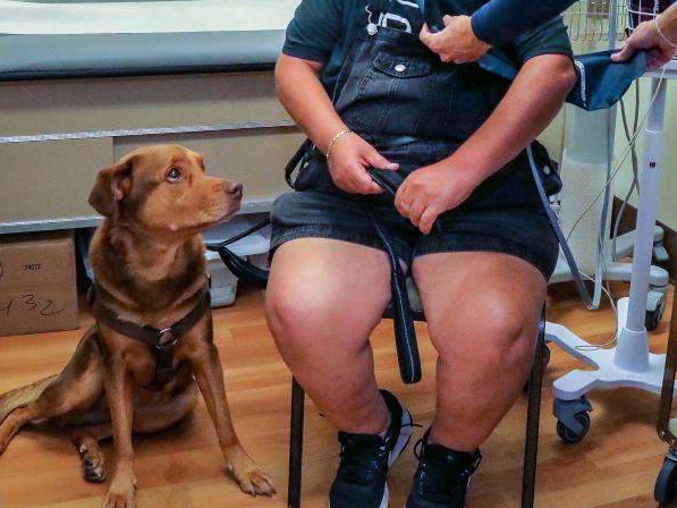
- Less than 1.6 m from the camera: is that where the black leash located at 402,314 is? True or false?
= false
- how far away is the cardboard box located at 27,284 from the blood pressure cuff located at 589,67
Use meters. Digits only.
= 1.48
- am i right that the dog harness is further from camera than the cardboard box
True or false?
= false
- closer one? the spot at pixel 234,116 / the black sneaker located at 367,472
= black sneaker located at 367,472
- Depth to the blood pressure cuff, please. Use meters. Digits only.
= 2.49
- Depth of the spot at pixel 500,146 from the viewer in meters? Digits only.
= 2.58
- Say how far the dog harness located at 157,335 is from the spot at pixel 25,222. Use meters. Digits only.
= 0.72
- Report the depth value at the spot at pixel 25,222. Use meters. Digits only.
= 3.27
